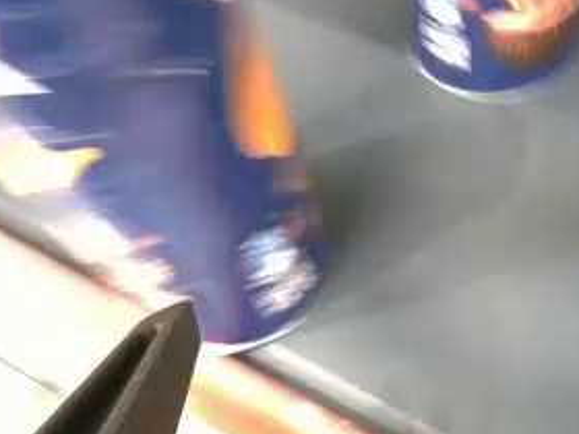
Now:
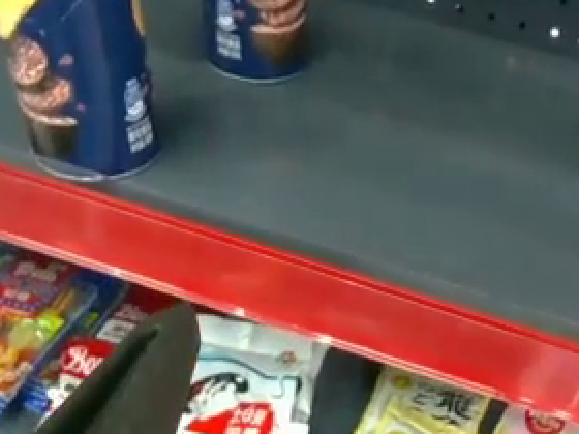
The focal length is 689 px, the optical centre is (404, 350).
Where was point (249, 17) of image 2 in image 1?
[484, 5]
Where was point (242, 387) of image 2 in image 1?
hidden
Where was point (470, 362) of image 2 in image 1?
out of view
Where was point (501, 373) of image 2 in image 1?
out of view
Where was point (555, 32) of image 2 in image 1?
out of view
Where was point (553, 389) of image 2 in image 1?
out of view
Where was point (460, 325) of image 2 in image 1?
out of view
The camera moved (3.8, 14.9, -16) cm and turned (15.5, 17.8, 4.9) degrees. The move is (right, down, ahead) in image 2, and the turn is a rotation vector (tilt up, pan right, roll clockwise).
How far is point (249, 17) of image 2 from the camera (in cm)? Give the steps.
Same point in image 1: (484, 5)
Lens distortion: small
Corrected for the turn = (484, 5) rotated by (-15.5, -17.8, -4.9) degrees = (249, 216)
Parallax in y = 216 − 17 = 199 px
Pixels from centre = 216 − 350 = -134 px
Depth = (focal length × move down − pixels from centre × move ahead) ÷ parallax = (689 × 14.9 − (-134) × (-16)) ÷ 199 = (10266.1 − 2144) ÷ 199 = 8122.1 ÷ 199 = 40.8 cm
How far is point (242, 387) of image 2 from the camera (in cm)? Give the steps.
Same point in image 1: hidden, so can't triangulate
Depth by eye ≈ 72.2 cm
